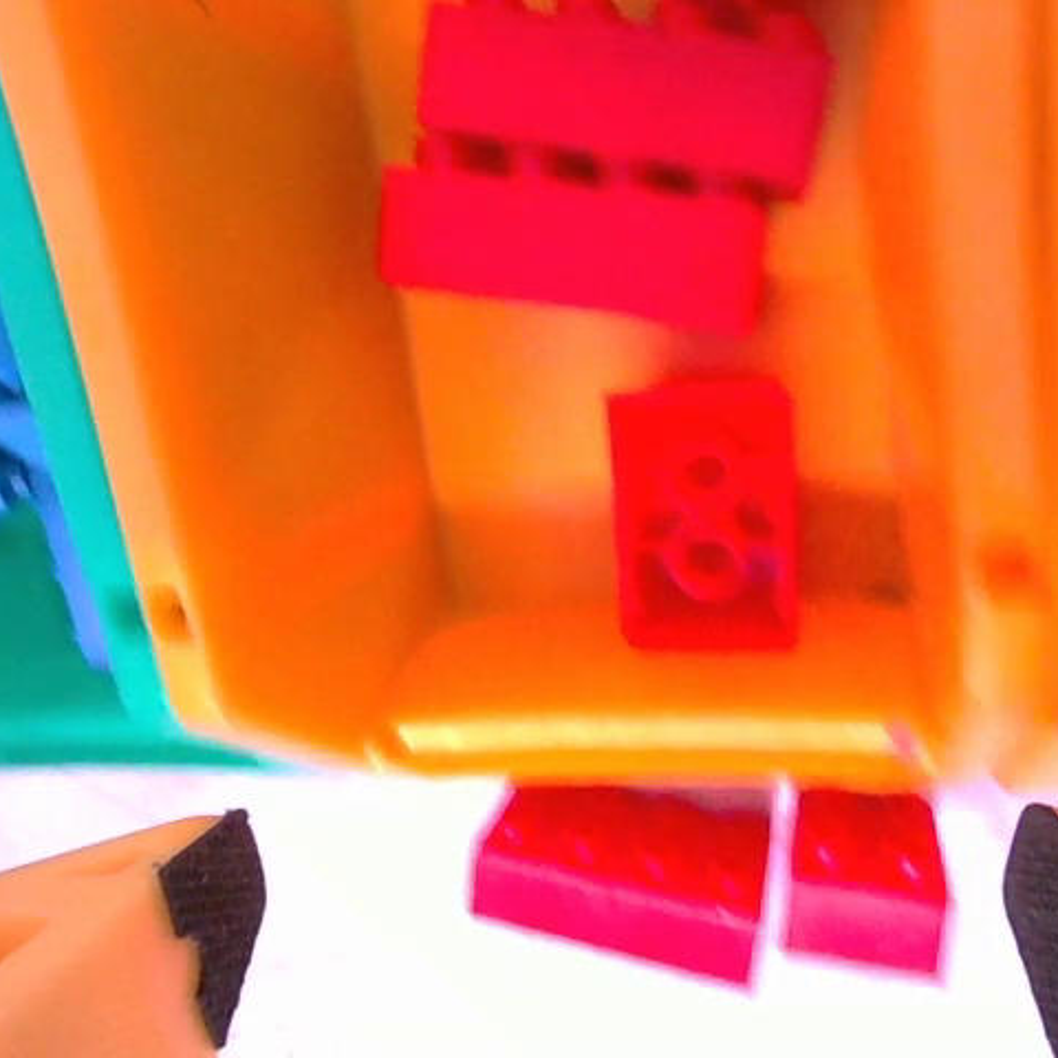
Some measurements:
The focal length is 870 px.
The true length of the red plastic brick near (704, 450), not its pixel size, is 5.0cm.
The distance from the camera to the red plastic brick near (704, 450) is 15.5cm.
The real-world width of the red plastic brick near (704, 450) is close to 3.3cm.
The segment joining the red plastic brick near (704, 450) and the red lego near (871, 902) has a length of 9.3cm.
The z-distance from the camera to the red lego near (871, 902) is 16.7cm.
